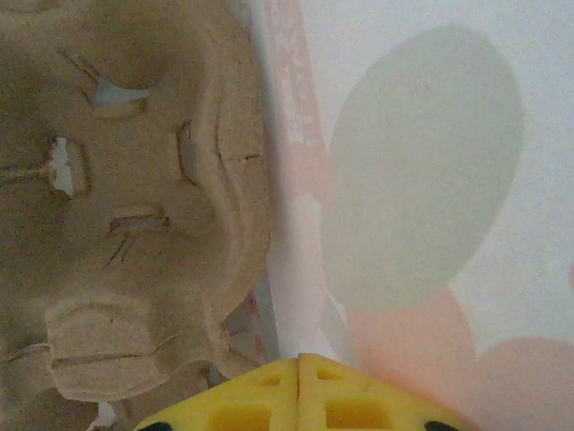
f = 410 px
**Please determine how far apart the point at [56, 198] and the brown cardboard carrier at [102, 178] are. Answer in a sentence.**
A straight line from the point at [56, 198] to the brown cardboard carrier at [102, 178] would be 1.7 cm long.

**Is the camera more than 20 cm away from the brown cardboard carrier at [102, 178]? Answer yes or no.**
no

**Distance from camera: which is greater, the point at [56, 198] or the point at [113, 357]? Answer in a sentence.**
In this photo, of the point at [56, 198] and the point at [113, 357], the more distant one is the point at [56, 198].

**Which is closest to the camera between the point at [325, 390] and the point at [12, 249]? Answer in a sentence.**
Comparing the point at [325, 390] with the point at [12, 249], the nearer to the camera is the point at [325, 390].

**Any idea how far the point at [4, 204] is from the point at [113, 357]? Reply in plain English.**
Straight-line distance, the point at [4, 204] to the point at [113, 357]: 6.1 cm.

